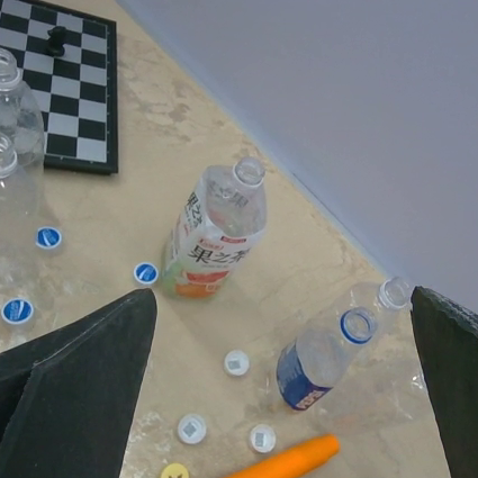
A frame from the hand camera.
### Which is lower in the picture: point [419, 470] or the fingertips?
Point [419, 470] is lower in the picture.

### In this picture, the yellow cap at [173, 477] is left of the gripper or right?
Left, I think.

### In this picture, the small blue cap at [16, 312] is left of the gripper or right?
Left, I think.

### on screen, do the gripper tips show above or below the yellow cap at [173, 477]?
The gripper tips appear above the yellow cap at [173, 477] in the shot.

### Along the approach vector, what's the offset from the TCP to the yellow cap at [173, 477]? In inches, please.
Around 0.8 inches forward.

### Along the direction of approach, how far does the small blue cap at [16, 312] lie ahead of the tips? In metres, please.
Something like 0.152 metres.

